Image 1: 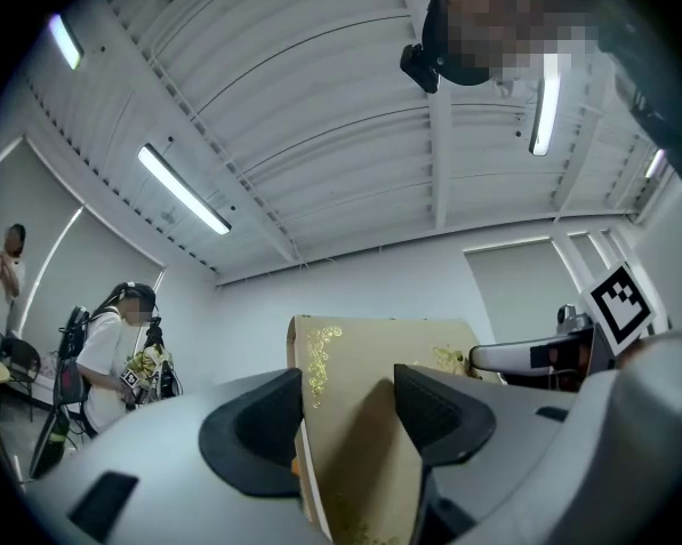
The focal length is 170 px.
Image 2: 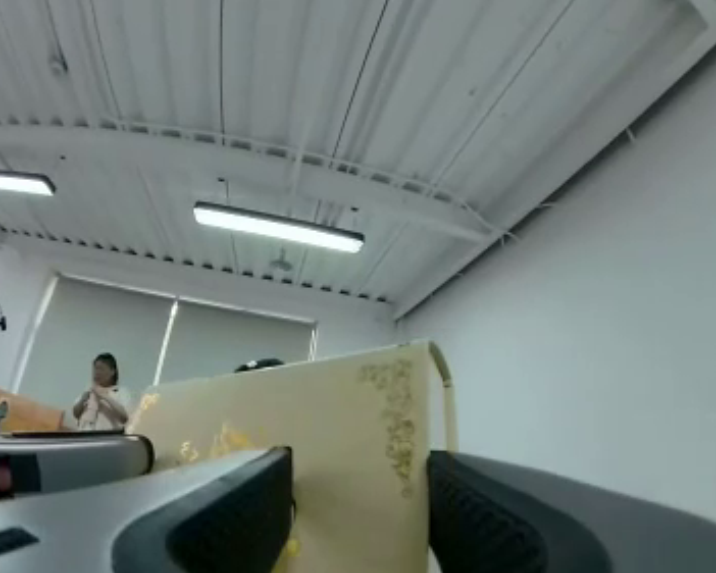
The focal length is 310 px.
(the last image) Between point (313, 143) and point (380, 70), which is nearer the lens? point (380, 70)
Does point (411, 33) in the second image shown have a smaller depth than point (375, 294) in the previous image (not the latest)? yep
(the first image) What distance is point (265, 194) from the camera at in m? 1.65 m
